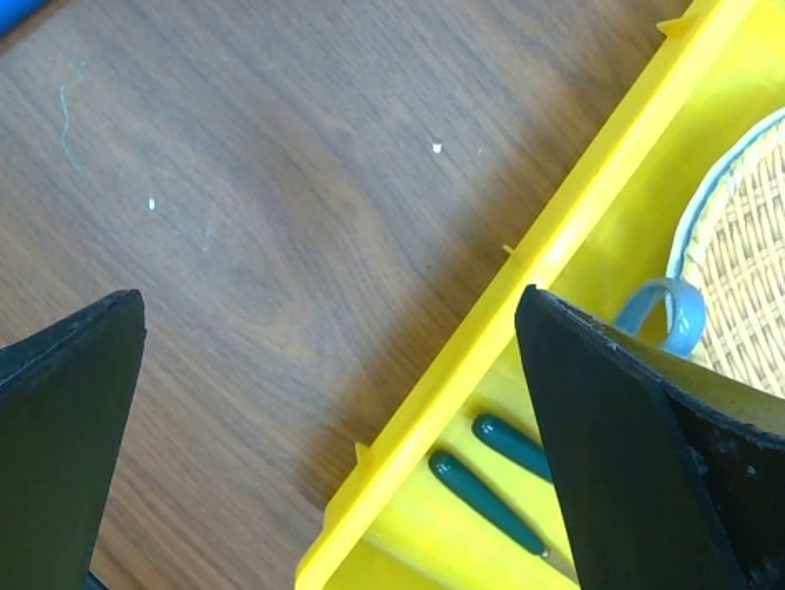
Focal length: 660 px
> With sorted(objs, key=lambda o: -o.x), would the yellow tray @ column 762, row 37 appear after or before a detection at the image's centre column?
A. after
B. before
B.
> Is the part of the woven round dish @ column 765, row 228 lost if only the left half of the frame is kept?
A. no
B. yes
B.
